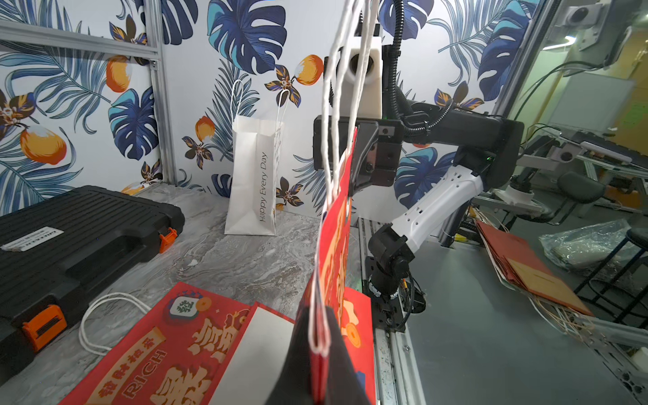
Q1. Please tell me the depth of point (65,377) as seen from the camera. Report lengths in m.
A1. It's about 0.312 metres away.

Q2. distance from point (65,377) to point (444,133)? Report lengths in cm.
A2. Around 63.3 centimetres, point to point.

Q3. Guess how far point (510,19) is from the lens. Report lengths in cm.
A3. 55.8 centimetres from the camera.

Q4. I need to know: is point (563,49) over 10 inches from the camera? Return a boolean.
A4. true

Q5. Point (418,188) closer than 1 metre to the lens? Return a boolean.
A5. true

